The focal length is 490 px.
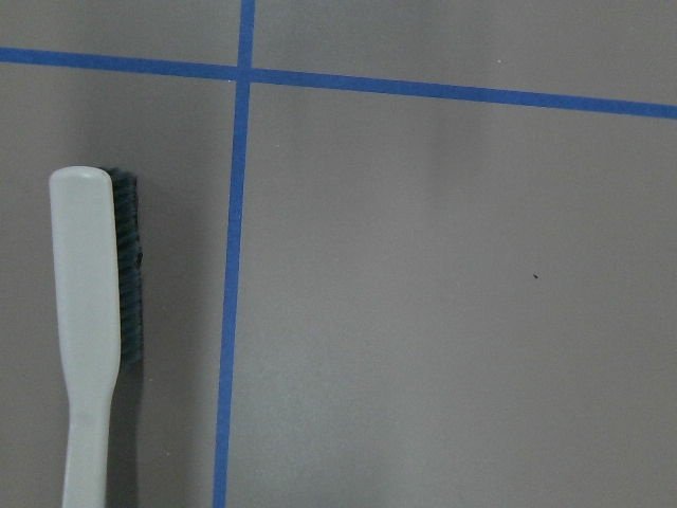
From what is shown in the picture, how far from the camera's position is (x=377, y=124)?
0.365 metres

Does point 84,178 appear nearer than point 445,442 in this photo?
Yes

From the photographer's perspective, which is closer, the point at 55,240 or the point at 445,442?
the point at 55,240

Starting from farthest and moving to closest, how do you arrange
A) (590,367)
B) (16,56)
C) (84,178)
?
(590,367)
(16,56)
(84,178)

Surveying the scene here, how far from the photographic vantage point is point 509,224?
1.239 feet

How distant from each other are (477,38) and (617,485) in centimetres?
37.5

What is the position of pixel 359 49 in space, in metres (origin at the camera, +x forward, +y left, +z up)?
(0.360, -0.014, 0.149)

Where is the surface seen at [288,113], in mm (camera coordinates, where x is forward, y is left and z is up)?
(361, 38, 102)

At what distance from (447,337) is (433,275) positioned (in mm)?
50

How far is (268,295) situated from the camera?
37.2cm

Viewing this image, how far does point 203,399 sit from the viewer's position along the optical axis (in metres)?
0.376

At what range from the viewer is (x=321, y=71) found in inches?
14.17

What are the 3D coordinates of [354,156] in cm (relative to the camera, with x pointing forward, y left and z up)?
(36.7, -1.1, 7.2)

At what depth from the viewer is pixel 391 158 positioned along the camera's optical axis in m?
0.368

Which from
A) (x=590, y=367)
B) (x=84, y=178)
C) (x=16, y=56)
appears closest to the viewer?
(x=84, y=178)

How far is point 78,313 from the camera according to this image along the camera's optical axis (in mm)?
314

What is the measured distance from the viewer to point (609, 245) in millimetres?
383

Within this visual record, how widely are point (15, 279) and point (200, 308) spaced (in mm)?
137

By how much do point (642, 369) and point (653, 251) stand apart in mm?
96

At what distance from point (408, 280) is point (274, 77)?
18.2 centimetres

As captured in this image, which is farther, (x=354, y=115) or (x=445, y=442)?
(x=445, y=442)

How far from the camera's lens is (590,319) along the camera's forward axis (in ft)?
1.272

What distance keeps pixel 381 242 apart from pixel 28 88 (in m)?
0.280
